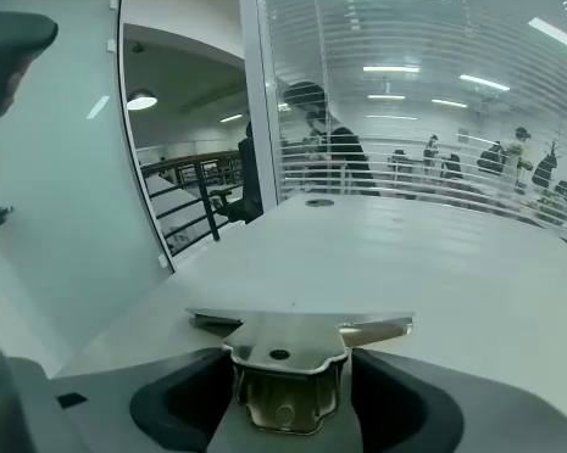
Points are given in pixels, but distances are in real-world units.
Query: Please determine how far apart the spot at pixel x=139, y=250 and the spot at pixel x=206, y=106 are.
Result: about 5.286 metres
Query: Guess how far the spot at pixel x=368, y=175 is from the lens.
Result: about 0.463 metres
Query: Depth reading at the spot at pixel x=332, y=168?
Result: about 0.502 metres
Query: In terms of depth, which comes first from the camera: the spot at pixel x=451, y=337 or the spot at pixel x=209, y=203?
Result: the spot at pixel x=451, y=337
